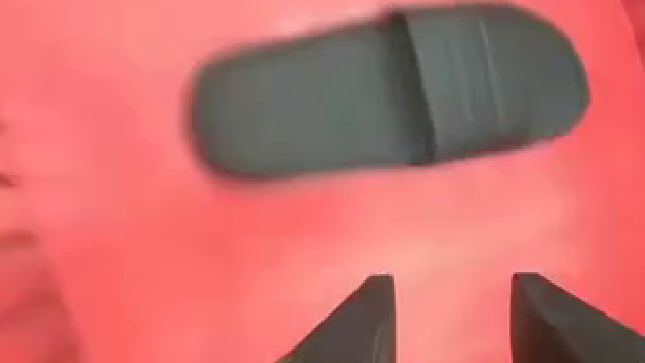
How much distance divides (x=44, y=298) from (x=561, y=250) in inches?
12.30

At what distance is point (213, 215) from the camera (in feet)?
1.333

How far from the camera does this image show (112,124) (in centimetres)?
39.9

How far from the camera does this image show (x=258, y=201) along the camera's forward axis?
410 mm

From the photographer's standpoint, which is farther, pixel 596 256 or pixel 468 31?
pixel 596 256

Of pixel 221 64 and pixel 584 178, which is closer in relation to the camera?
pixel 221 64

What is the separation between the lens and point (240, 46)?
0.410 m

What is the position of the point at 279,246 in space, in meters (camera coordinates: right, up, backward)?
(-0.025, -0.039, -0.411)

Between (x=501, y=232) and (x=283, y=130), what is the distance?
6.32 inches

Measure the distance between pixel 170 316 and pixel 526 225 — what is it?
0.230 m

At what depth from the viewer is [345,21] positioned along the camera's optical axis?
1.379ft

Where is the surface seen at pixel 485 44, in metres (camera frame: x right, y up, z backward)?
(0.090, 0.076, -0.363)

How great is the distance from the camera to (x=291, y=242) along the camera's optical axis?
41.2 centimetres

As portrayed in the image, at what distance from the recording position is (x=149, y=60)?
40.2cm

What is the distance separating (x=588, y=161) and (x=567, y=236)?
0.172 feet

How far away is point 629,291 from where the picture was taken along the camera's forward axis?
0.438 metres

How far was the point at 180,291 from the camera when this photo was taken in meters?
0.402

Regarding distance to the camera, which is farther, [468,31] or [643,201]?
[643,201]

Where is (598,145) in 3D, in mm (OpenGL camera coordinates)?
(189, 25, -440)

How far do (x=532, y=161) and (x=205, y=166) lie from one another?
8.26 inches

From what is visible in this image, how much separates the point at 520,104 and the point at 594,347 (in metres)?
0.313
